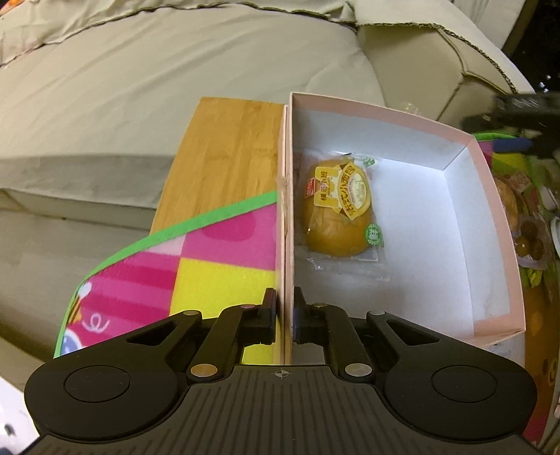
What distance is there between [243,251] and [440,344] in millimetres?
120

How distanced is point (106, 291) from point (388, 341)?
15.7 cm

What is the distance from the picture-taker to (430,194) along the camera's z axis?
0.22m

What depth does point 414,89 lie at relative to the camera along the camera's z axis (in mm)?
243

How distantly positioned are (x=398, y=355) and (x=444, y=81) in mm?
249

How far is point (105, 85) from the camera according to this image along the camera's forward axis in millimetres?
297

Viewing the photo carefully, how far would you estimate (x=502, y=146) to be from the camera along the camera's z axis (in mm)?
194

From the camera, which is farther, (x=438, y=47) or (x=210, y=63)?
(x=210, y=63)

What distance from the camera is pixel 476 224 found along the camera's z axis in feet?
0.64

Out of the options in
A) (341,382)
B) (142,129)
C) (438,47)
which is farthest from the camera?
(142,129)

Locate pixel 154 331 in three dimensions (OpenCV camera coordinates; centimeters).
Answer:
(-4.2, 3.3, 7.4)

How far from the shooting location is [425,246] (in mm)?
199

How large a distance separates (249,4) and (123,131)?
1.295 feet

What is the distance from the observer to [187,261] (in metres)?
0.15

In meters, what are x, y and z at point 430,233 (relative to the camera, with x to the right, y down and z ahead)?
(0.128, 0.004, 0.205)

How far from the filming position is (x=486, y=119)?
7.21 inches

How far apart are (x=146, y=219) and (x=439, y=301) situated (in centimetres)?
47.2

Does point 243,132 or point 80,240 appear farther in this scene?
point 80,240

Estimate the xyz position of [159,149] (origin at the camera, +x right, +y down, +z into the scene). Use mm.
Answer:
(-146, -95, 278)

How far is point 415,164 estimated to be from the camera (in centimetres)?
22.9

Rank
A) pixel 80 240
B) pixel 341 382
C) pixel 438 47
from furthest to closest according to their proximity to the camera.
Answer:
pixel 80 240
pixel 438 47
pixel 341 382

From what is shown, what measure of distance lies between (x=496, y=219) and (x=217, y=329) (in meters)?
0.23

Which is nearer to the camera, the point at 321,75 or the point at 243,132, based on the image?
the point at 243,132
